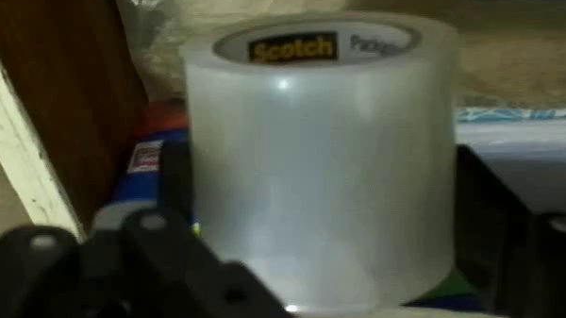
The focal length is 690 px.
More than 0.31 metres between the camera and pixel (389, 271)?
No.
Identify whichever of pixel (319, 8) and the tape roll at (322, 163) lies farther from the camera.
Pixel (319, 8).
Can you tell if pixel (541, 92) is closer to the camera than pixel (447, 234)?
No.
If you measured from the camera, would pixel (257, 281) or pixel (203, 70) be closer?
Pixel (257, 281).
Depth estimate for pixel (131, 145), please.
0.30 metres.
